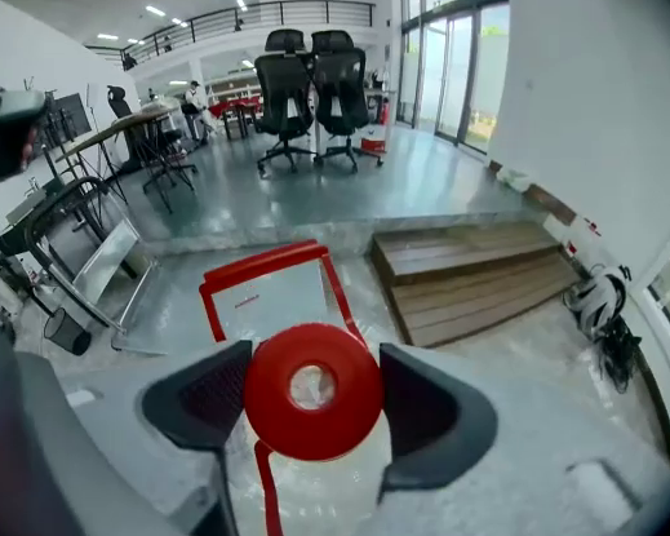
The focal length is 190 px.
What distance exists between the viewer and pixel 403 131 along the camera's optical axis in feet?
11.688

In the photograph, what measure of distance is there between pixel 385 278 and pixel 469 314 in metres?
0.494

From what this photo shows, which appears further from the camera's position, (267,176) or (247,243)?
(267,176)

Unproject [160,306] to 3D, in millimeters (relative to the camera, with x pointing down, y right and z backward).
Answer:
(224, -884, -778)

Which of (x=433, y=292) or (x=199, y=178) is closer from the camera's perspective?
(x=433, y=292)

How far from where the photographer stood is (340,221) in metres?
1.118

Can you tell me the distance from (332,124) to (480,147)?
2663mm

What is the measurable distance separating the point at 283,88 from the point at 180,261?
153.7cm

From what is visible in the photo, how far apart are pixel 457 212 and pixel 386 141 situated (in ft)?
4.952

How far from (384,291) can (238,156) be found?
241.2 centimetres

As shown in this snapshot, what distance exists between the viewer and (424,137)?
10.489ft

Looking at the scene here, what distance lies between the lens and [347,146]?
1.750 m

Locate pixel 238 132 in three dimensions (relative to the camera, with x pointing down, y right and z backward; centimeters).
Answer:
(-298.4, -210.9, -338.0)

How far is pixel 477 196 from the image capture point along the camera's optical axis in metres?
1.462

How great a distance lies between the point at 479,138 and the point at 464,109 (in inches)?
24.66

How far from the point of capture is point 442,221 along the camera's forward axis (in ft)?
4.083

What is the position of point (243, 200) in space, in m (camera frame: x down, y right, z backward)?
(-0.487, -0.669, -1.276)

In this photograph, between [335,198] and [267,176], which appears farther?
[267,176]

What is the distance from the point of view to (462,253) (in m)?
1.100

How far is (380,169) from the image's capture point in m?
1.735

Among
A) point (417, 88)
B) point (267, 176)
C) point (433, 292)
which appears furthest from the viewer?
point (417, 88)

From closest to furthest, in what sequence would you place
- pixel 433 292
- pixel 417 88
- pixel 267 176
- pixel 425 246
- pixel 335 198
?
pixel 433 292 → pixel 425 246 → pixel 335 198 → pixel 267 176 → pixel 417 88

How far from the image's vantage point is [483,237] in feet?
4.033
